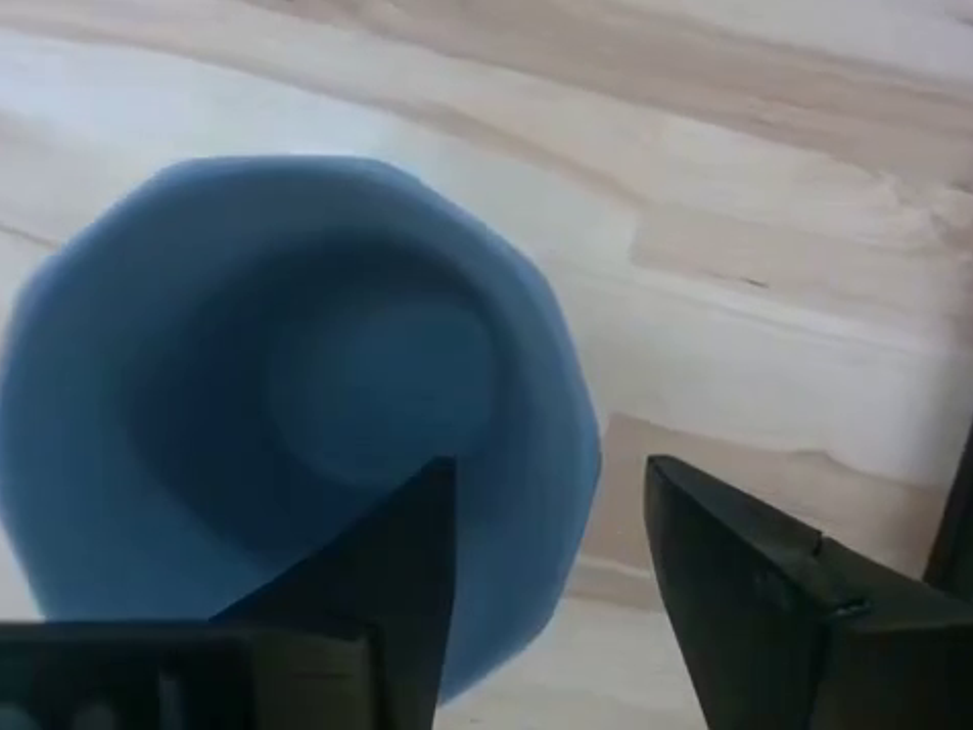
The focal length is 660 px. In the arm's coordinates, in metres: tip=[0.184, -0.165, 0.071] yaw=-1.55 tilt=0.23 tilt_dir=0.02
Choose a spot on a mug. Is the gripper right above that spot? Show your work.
Mug: at (285, 334)
Spot straight below the gripper: (553, 476)
Gap right in the image ≈ -0.067 m
Gap up in the image ≈ 0.017 m
Image right, in the arm's axes = (cos(yaw), sin(yaw)) = (cos(-1.55), sin(-1.55)) = (0.021, -1.000)
Image up, in the arm's axes = (-sin(yaw), cos(yaw)) = (1.000, 0.021)
Move = gap right × image right + gap up × image up = -0.067 × (0.021, -1.000) + 0.017 × (1.000, 0.021) = (0.016, 0.067) m
Target = tip + move = (0.184, -0.165) + (0.016, 0.067) = (0.200, -0.098) m
Distance to move = √(0.016² + 0.067²) = 0.069 m
Lined up (within 0.02 m)? 0.069 ≥ 0.02, so no
